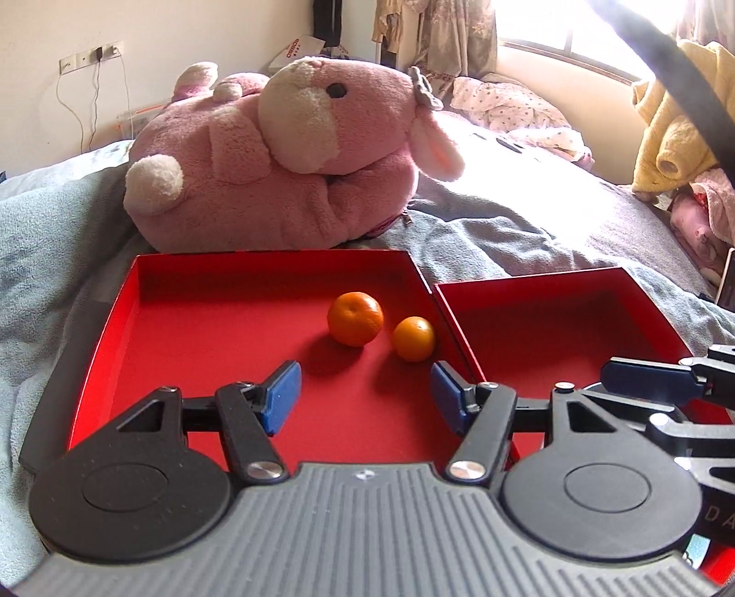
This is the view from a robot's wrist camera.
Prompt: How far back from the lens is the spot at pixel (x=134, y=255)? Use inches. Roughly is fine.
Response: 14

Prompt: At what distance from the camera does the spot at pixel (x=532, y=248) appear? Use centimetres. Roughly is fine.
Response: 39

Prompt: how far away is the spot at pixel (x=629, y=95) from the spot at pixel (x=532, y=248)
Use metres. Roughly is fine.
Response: 1.78

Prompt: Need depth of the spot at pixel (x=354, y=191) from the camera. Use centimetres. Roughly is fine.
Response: 37

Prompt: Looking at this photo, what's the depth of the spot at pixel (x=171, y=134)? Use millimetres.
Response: 301

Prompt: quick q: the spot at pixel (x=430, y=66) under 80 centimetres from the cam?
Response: nope

